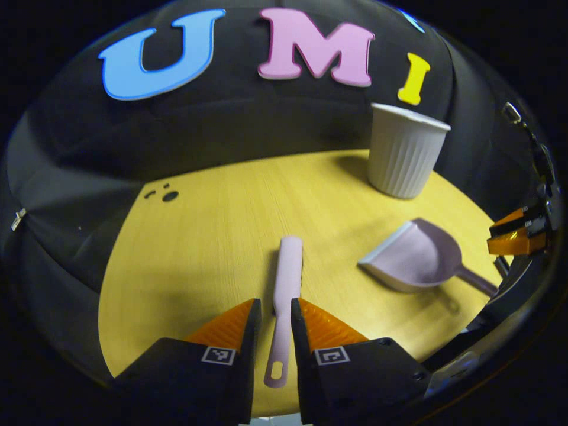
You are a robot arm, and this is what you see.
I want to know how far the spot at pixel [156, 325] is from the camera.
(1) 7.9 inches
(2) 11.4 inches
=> (1)
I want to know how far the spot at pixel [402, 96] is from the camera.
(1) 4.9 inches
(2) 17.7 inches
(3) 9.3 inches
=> (2)
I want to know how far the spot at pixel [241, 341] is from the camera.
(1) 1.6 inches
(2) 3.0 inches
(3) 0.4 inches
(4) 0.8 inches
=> (2)
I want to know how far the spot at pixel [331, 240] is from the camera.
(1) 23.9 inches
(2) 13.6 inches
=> (2)
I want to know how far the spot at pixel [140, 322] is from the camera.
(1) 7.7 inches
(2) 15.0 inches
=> (1)
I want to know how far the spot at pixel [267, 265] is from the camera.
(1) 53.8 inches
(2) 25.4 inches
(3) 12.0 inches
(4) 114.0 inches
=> (3)
